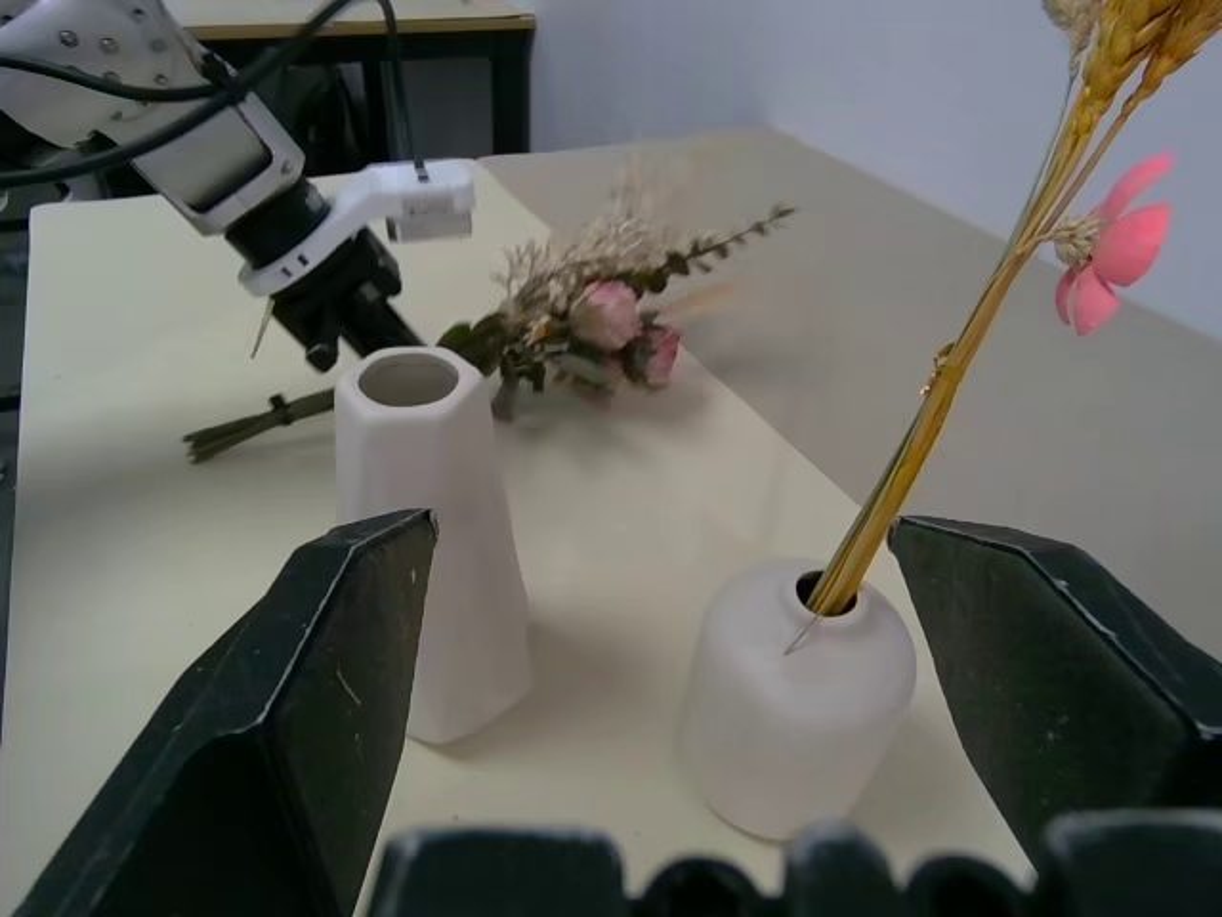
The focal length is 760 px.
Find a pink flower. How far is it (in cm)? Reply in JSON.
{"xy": [1131, 237], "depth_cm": 16.4}
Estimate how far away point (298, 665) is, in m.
0.061
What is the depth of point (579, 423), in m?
0.457
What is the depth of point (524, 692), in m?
0.285
